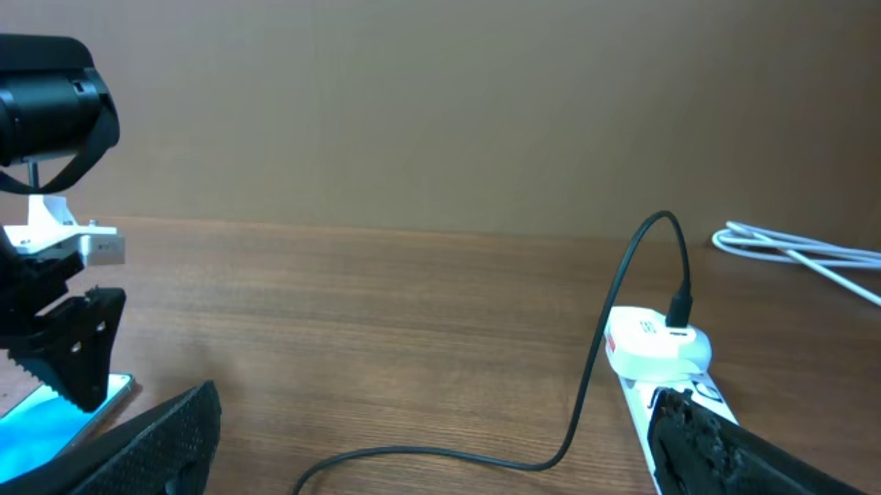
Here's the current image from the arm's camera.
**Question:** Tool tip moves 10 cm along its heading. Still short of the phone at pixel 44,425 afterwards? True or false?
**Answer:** true

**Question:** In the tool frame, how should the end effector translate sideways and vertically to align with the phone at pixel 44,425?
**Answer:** left: 11 in; down: 7 in

